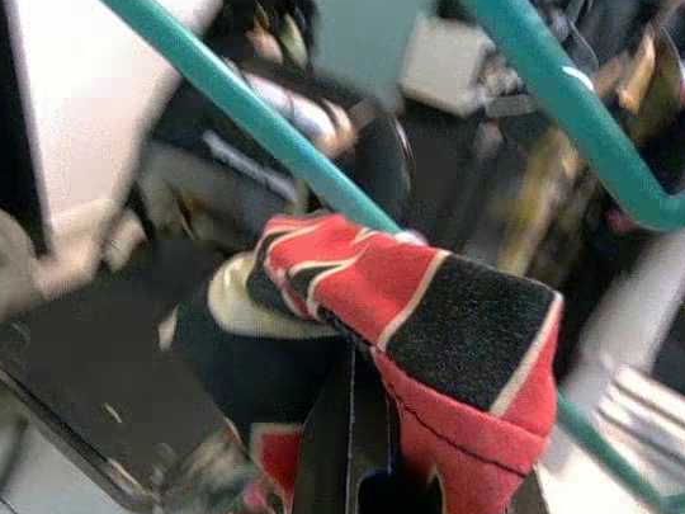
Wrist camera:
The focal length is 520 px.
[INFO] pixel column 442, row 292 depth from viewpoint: 6.9 cm.
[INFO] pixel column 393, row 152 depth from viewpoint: 82.2 cm.
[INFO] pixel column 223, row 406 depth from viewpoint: 10.3 cm.
